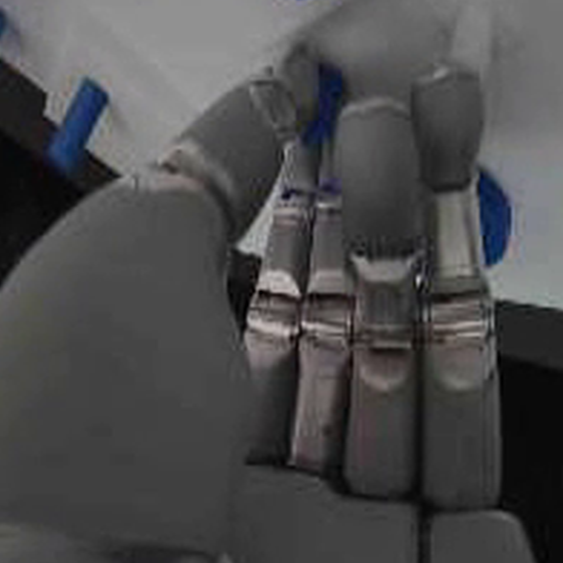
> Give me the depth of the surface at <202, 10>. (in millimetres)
The surface at <202, 10> sits about 110 millimetres away.
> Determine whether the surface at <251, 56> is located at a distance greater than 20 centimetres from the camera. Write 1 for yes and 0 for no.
0
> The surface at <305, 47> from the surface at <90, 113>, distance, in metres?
About 0.116 metres, straight-line.
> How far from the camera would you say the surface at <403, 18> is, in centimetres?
Close to 8.8 centimetres.
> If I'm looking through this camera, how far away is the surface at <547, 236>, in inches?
Approximately 5.4 inches.
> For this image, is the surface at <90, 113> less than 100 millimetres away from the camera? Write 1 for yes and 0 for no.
0
